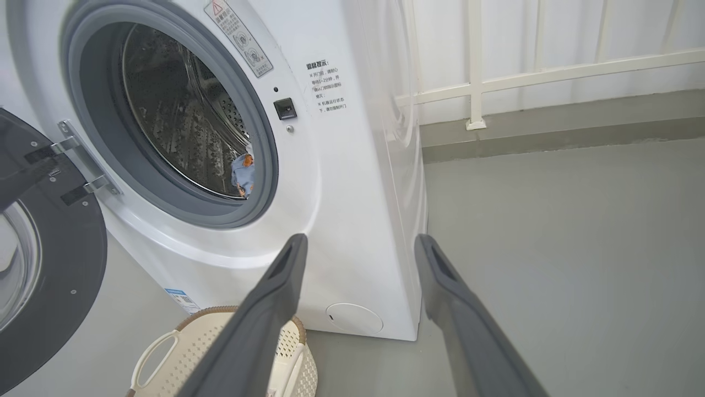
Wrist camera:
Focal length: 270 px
- For this image, determine the depth of the door at (60, 264).
- About 39.5 cm.
- whether point (60, 212) is farther from the viewer than point (503, 303)
- No.
- Camera-to-point (52, 231) range?
- About 38.7 cm.
- From this vantage point, how far off is point (621, 192)?
- About 66.5 cm.
- Please estimate how far point (337, 196) lies from the door at (60, 264).
- About 45.1 cm.
- depth from camera for point (337, 196)
- About 32.5 cm.
